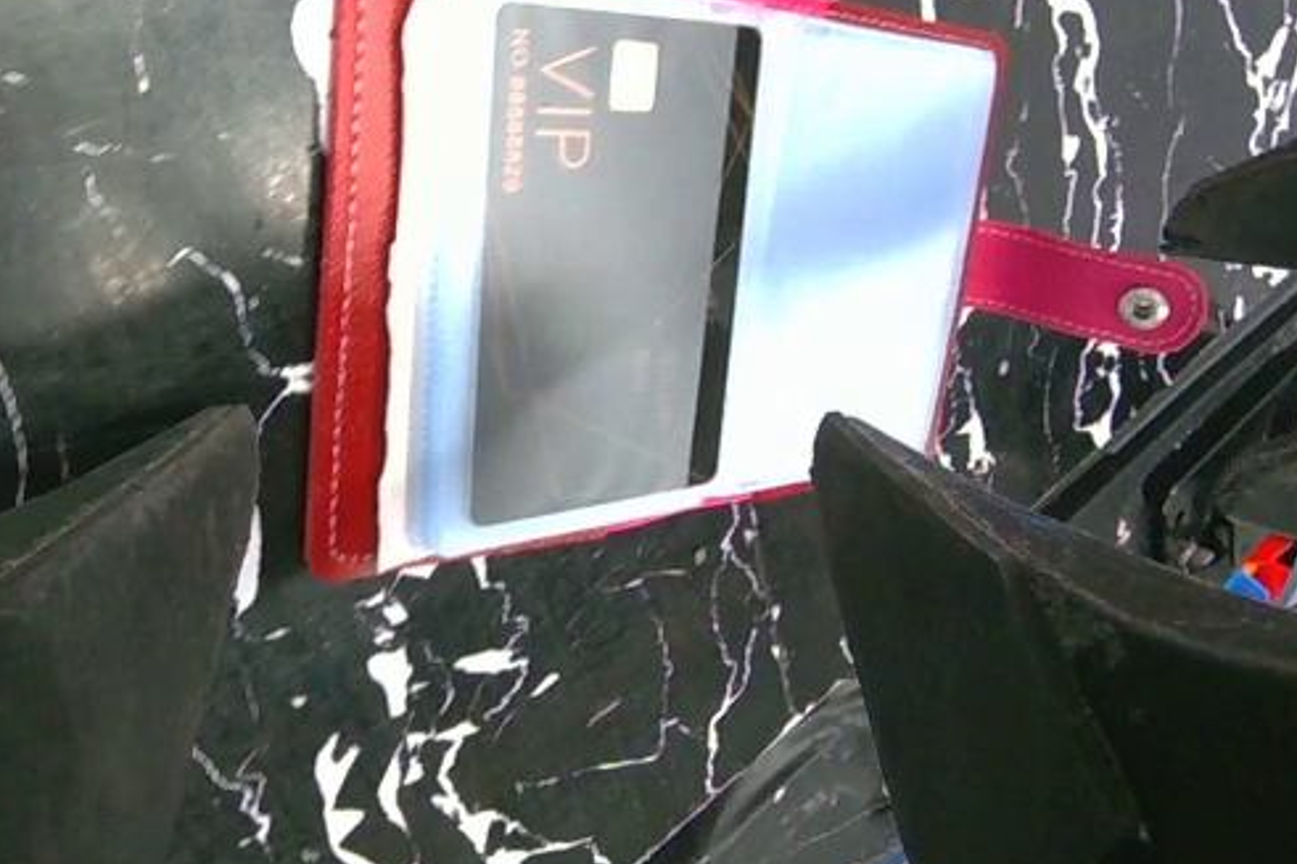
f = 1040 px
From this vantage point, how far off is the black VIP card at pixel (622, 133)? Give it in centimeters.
17 cm
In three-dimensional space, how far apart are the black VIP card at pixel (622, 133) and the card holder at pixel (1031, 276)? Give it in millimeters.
115 mm
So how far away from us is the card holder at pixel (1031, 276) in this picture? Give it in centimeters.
23 cm
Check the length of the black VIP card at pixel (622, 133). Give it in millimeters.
85 mm
